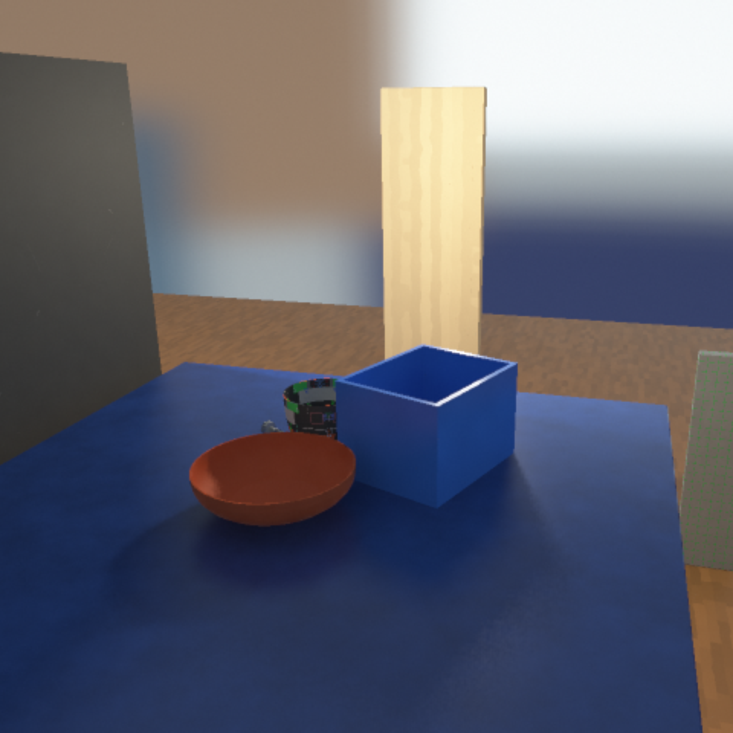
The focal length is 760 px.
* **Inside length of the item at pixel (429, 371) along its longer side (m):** 0.193
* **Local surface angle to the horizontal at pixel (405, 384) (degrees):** 90
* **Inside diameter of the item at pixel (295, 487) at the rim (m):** 0.206
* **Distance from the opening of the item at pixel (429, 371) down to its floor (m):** 0.134
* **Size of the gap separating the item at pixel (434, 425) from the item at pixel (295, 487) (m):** 0.010
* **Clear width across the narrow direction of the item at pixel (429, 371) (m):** 0.152
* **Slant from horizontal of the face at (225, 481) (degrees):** 33
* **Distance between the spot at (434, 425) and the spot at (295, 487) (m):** 0.217
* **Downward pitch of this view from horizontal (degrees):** 18
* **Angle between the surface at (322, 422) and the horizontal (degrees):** 84
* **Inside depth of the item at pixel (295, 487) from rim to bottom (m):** 0.051
